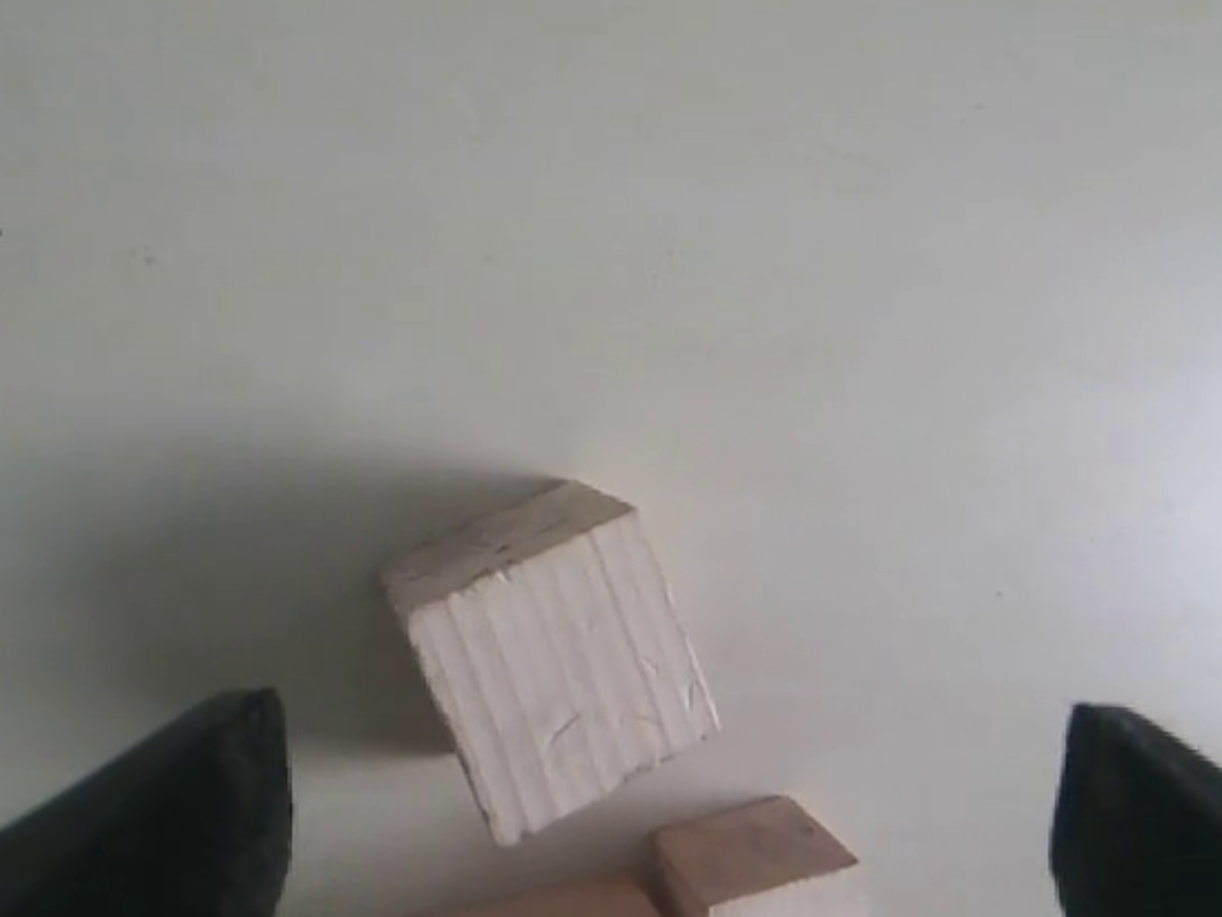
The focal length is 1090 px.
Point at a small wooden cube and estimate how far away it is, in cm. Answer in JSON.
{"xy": [765, 898], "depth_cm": 24.5}
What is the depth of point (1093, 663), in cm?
32.0
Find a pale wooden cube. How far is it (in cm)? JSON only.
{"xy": [563, 674], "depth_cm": 21.1}
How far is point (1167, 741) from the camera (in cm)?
10.6
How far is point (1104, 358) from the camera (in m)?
0.308
